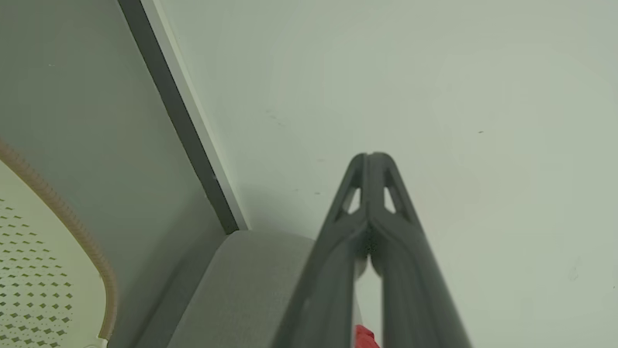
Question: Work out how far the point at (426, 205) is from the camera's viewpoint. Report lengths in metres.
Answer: 0.765 m.

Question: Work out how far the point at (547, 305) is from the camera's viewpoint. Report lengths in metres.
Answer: 0.815 m.

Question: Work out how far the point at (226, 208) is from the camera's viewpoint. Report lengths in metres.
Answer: 0.863 m.

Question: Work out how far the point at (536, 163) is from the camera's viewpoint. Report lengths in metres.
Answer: 0.649 m.

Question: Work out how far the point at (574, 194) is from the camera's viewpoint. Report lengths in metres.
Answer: 0.642 m.

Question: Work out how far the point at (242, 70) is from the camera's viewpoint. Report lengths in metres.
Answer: 0.655 m.

